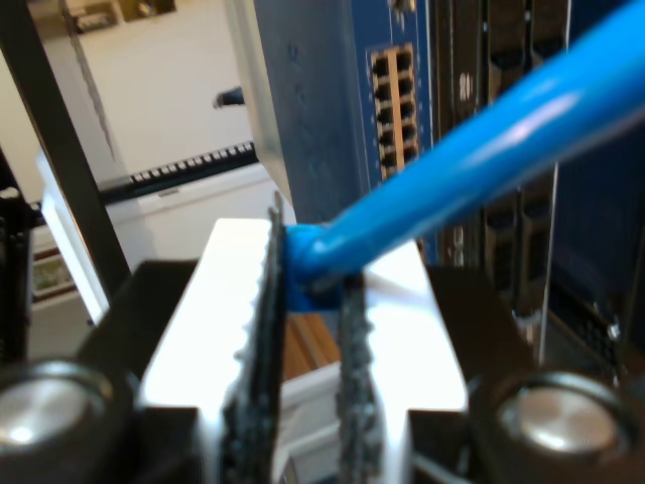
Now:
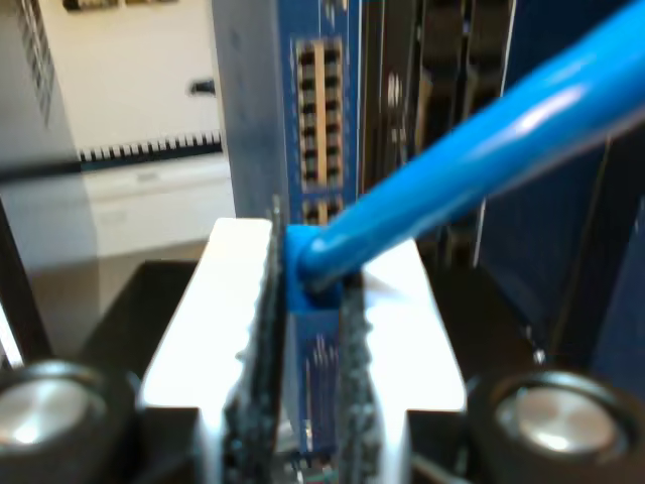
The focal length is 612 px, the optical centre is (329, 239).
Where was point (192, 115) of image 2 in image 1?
[206, 122]
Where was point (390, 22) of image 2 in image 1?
[458, 21]
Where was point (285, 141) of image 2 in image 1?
[365, 147]
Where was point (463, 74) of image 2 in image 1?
[528, 59]
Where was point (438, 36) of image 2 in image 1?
[504, 27]
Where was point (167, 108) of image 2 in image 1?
[180, 118]
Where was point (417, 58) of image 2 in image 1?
[485, 51]
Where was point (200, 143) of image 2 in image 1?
[230, 151]
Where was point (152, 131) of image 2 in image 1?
[169, 143]
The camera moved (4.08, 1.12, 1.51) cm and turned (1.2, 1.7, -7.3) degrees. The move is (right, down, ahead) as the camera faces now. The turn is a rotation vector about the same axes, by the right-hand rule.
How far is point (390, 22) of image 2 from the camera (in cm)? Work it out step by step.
In image 1: (458, 21)
Lens distortion: small
With the camera's turn undone = (458, 21) rotated by (-1.2, -1.7, 7.3) degrees = (464, 53)
Parallax in x = 464 - 390 = 74 px
Pixels from centre = 464 - 329 = 135 px
Depth = (focal length × move right - pixels from centre × move ahead) / parallax = (612 × 4.08 - 135 × 1.51) / 74 = (2496.96 - 203.85) / 74 = 2293.11 / 74 = 31.0 cm
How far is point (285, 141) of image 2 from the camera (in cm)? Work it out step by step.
In image 1: (365, 147)
Lens distortion: small
With the camera's turn undone = (365, 147) rotated by (-1.2, -1.7, 7.3) degrees = (357, 164)
Parallax in x = 357 - 285 = 72 px
Pixels from centre = 357 - 329 = 28 px
Depth = (focal length × move right - pixels from centre × move ahead) / parallax = (612 × 4.08 - 28 × 1.51) / 72 = (2496.96 - 42.28) / 72 = 2454.68 / 72 = 34.1 cm
